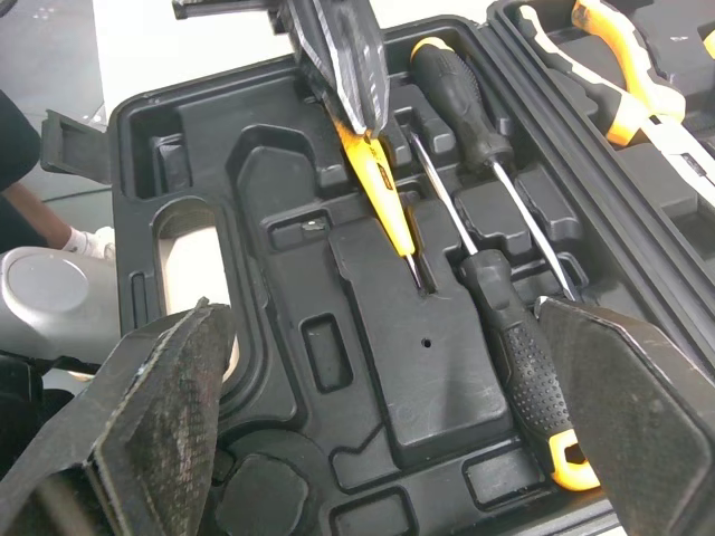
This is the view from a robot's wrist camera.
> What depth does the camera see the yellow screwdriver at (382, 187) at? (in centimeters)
Approx. 18.8 centimeters.
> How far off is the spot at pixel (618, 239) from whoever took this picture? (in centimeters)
Approx. 16.5 centimeters.
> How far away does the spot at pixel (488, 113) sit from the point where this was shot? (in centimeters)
Approx. 21.0 centimeters.
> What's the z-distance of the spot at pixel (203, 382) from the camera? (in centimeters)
Approx. 8.1 centimeters.
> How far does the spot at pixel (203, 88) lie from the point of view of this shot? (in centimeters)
Approx. 22.2 centimeters.
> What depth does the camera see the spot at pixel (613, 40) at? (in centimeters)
Approx. 21.8 centimeters.
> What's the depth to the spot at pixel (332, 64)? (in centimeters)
Approx. 17.1 centimeters.
